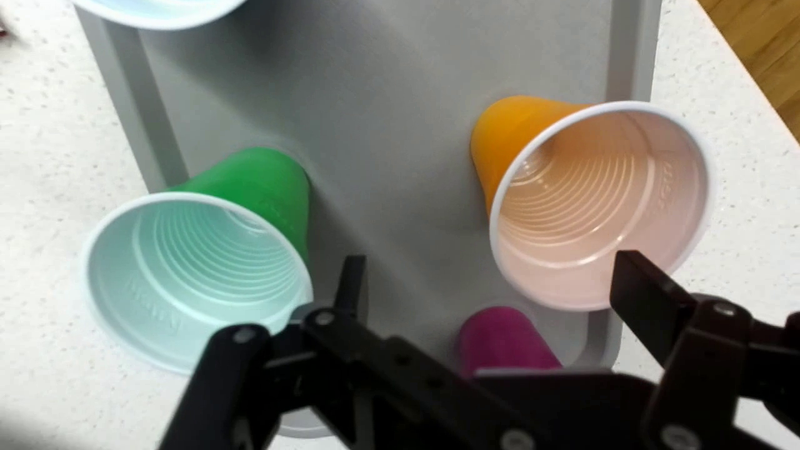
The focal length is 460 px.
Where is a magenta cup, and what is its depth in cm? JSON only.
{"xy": [504, 340], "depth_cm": 30.6}
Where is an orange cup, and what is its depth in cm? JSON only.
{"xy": [519, 137], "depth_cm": 19.0}
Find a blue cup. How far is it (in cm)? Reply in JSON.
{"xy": [162, 19], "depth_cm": 16.3}
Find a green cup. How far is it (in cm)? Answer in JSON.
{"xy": [269, 180], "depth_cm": 21.4}
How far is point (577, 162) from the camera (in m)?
0.263
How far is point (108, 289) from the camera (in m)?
0.184
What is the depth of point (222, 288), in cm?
22.8
